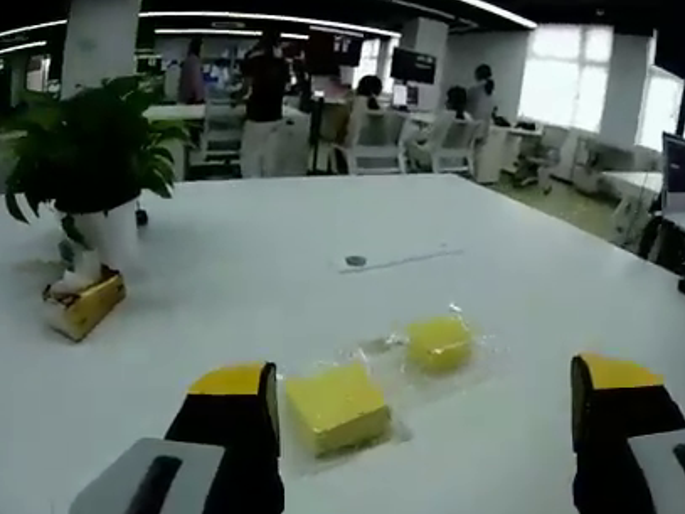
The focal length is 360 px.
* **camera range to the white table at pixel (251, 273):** 2.0 feet
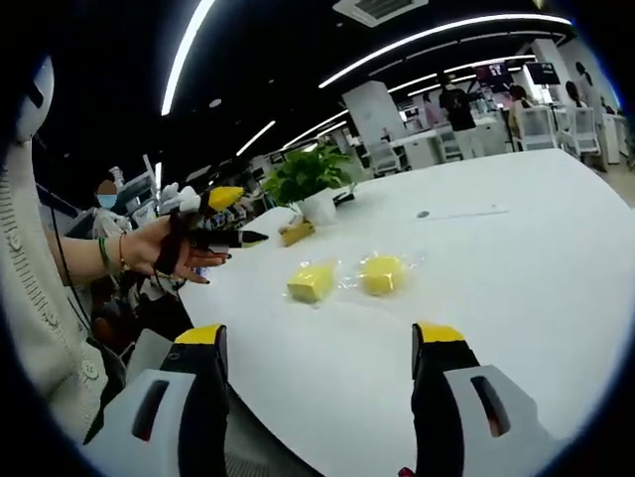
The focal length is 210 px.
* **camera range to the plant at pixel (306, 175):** 2.5 feet
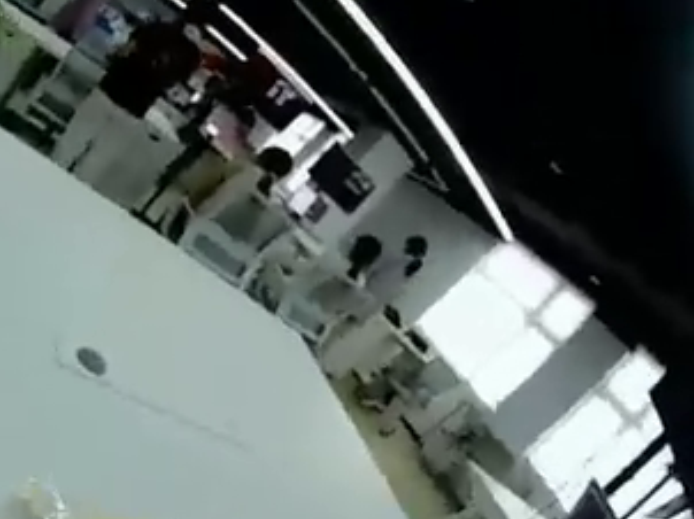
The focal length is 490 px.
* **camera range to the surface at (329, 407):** 3.5 feet
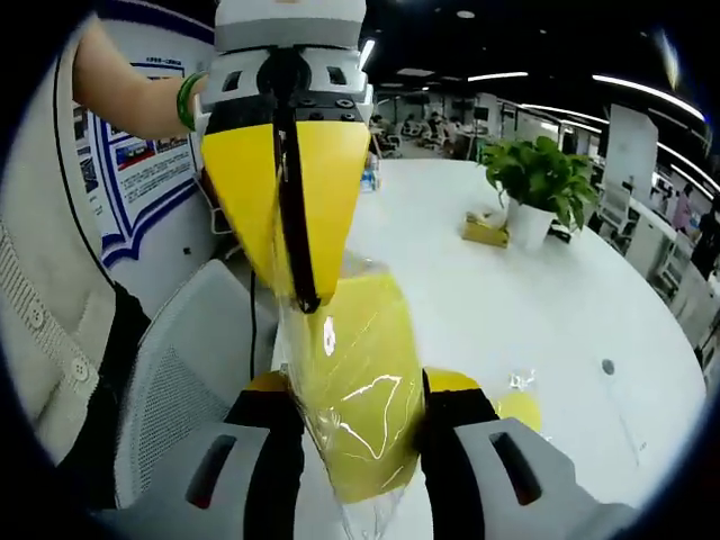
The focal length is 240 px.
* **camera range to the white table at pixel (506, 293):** 1.4 feet
